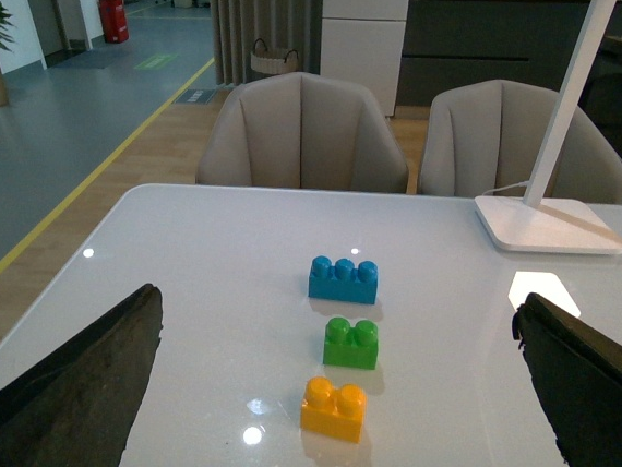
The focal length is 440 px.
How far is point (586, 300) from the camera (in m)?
0.641
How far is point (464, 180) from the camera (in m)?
0.996
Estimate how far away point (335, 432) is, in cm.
43.7
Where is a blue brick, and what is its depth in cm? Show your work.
Pixel: (338, 282)
Opposite edges: (310, 276), (376, 283)
Apparent span = √((376 - 310)² + (283 - 276)²) = 66 px
Actual span ≈ 9.1 cm
Distance = focal length × actual span / apparent span = 440 × 9.1 / 66 = 60.7 cm
